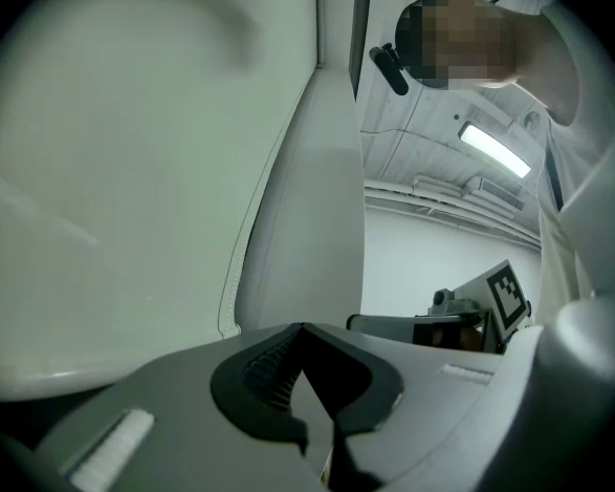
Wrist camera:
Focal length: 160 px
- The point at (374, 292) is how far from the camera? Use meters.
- 1.87 m
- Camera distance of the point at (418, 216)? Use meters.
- 2.14 m
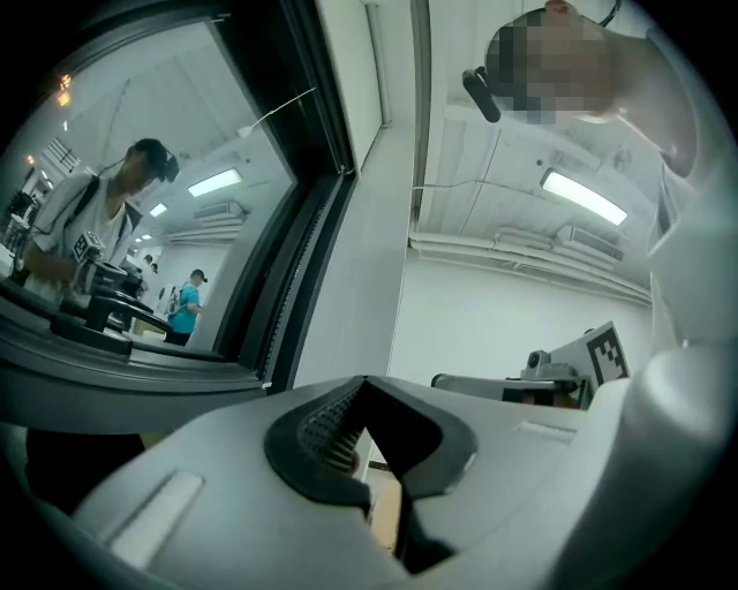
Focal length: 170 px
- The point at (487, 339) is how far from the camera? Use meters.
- 1.86 m
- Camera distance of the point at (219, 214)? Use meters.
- 2.13 m
